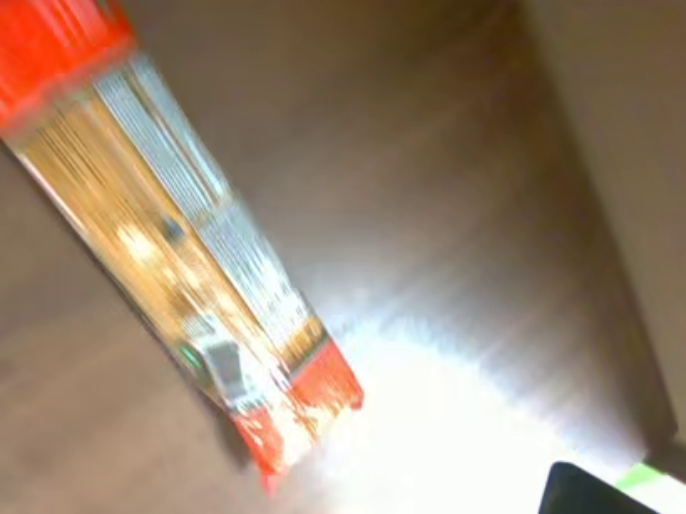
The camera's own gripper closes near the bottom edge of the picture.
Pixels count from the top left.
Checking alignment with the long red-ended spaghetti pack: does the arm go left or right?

left

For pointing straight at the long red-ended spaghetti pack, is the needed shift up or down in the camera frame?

up

